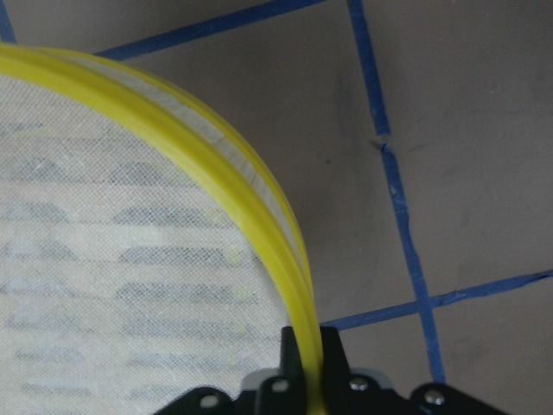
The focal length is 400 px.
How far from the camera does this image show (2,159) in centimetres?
14.6

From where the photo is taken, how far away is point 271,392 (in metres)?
0.111

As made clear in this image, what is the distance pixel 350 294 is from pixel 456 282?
0.262 feet

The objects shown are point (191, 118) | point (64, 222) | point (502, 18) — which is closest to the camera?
point (191, 118)

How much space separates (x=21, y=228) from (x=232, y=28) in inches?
7.57

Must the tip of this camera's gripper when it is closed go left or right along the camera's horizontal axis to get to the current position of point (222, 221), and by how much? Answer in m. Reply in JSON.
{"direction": "left", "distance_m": 0.032}

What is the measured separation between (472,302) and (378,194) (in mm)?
110

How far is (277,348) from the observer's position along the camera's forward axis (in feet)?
0.529

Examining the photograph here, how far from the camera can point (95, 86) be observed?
4.16 inches

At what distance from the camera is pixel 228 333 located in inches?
6.42

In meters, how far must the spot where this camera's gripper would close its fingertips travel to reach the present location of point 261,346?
0.019

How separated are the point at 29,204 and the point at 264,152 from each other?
6.63 inches

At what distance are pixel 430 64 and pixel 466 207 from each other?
10.4 cm

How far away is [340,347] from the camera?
0.140 meters

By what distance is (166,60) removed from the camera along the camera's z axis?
0.930 ft

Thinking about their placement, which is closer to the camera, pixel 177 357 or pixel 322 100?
pixel 177 357

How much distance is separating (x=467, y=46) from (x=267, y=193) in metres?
0.225

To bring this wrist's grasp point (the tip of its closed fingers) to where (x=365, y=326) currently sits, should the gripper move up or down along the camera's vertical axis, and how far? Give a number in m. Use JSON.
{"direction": "down", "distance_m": 0.035}

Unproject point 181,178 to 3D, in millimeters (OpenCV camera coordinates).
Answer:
(-35, -10, 144)

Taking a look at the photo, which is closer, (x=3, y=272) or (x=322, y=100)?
(x=3, y=272)

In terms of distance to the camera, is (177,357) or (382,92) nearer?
(177,357)

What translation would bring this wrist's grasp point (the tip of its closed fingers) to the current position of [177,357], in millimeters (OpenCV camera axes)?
(-54, 5, 8)

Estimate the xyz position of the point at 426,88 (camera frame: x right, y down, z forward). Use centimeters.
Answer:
(10.3, -8.3, 28.1)

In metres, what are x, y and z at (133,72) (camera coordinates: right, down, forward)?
(-0.045, -0.042, 0.126)

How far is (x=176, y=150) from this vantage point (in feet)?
0.353

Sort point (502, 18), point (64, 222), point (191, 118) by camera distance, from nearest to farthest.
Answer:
1. point (191, 118)
2. point (64, 222)
3. point (502, 18)

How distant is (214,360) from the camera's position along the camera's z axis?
0.546ft
